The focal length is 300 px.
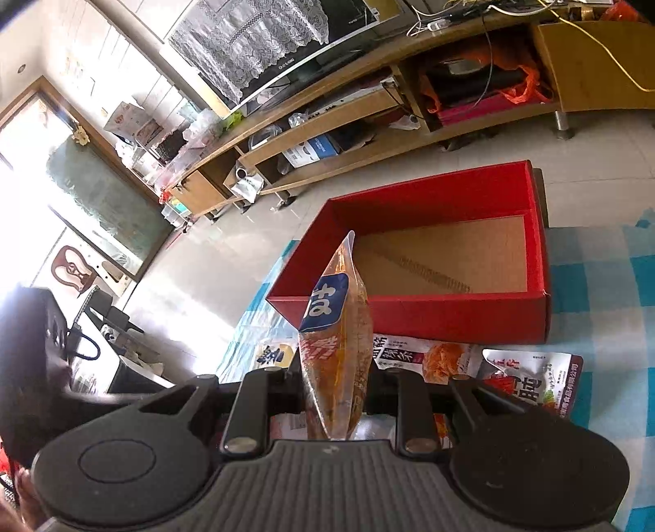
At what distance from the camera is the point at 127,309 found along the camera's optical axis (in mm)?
2141

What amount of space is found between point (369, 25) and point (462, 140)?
1.555 ft

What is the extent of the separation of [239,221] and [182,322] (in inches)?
23.58

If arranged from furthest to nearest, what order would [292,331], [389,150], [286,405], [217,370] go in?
[389,150] > [217,370] > [292,331] > [286,405]

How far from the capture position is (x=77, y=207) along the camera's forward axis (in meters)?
1.91

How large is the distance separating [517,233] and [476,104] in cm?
56.3

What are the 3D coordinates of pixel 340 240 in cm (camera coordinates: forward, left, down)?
(43.2, -1.5, -6.3)

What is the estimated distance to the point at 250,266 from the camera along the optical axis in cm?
118.2

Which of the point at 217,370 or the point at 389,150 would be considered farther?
the point at 389,150

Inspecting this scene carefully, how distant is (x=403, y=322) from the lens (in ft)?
0.85

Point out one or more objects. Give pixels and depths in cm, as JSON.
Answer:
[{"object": "red-and-white packet", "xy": [531, 376], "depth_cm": 18.9}, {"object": "blue label", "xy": [325, 304], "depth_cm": 11.8}, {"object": "red cardboard box", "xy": [409, 318], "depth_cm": 25.0}, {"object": "white packet", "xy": [425, 356], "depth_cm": 24.1}]

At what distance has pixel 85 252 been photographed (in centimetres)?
236.9

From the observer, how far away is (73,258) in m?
2.55

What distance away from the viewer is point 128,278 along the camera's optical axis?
7.933 ft

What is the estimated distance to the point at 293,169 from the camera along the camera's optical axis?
1168 millimetres

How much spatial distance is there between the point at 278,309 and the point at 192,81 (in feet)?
4.13

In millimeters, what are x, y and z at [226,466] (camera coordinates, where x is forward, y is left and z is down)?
(49, 20, 35)

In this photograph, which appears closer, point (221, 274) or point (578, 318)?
point (578, 318)
